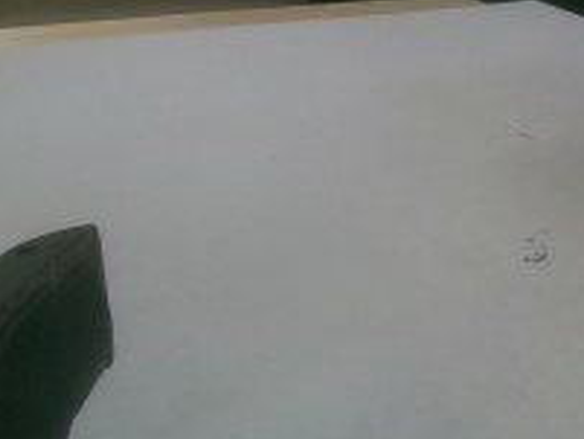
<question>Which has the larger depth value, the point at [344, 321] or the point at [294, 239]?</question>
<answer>The point at [294, 239]</answer>
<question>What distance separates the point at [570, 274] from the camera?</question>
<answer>25.2 centimetres</answer>
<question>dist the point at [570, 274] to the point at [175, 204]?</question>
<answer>16.6 centimetres</answer>
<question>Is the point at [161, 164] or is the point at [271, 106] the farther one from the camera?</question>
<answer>The point at [271, 106]</answer>
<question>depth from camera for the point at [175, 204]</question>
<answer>26.7 centimetres</answer>
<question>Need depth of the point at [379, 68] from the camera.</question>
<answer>43.4 centimetres</answer>
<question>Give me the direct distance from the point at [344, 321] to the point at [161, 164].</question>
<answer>12.5 centimetres</answer>
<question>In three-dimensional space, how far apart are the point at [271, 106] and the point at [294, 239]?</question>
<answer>13.0 centimetres</answer>
